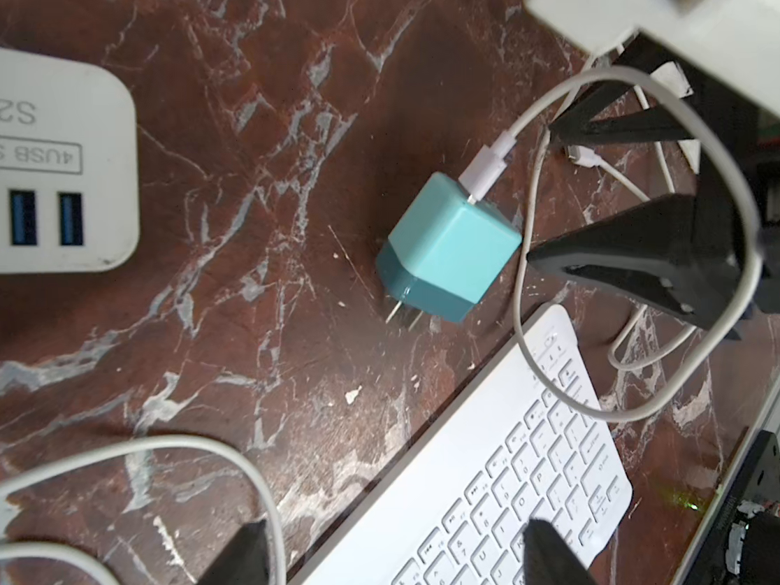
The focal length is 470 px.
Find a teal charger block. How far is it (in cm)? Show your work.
Position in the image: (452, 242)
Opposite edges: (407, 304), (481, 202)
Apparent size = √((481 − 407)² + (304 − 202)²) = 126 px
Real size ≈ 4.6 cm
Distance from the camera = focal length × real size / apparent size = 470 × 4.6 / 126 = 17.2 cm
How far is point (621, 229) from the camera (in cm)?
16.2
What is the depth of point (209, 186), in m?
0.163
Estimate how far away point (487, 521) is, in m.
0.235
